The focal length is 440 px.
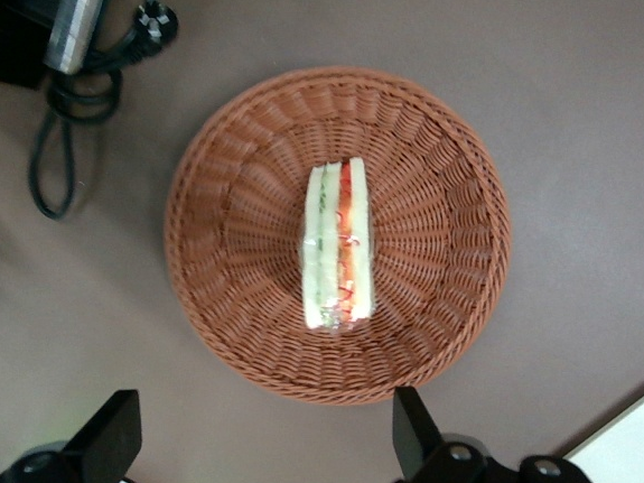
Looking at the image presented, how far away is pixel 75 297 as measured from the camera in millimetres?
456

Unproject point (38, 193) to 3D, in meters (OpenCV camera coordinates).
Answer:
(-0.284, -0.048, 0.433)

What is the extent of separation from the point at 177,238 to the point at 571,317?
37.9 cm

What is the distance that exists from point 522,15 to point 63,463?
0.433 meters

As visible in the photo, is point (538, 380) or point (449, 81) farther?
point (538, 380)

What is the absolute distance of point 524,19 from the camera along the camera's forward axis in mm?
373

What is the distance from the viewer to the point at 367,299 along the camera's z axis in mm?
305

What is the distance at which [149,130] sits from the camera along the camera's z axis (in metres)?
0.416

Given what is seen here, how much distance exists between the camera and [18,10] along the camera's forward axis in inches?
12.94

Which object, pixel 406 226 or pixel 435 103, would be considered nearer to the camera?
pixel 435 103

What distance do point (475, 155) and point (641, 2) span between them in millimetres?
193

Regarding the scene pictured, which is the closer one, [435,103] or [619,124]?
[435,103]

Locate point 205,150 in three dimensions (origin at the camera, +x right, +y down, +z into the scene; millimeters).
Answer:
(-97, -75, 363)

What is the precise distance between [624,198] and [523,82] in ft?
0.465

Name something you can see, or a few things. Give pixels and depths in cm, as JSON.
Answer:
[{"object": "basket", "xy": [231, 278], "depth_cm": 42.3}, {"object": "sandwich", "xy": [339, 244], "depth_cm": 32.8}, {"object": "plug", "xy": [156, 24], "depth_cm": 36.9}]

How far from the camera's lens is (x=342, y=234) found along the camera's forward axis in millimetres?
333

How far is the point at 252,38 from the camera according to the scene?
0.393 m

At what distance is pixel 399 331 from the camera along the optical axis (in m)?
0.421
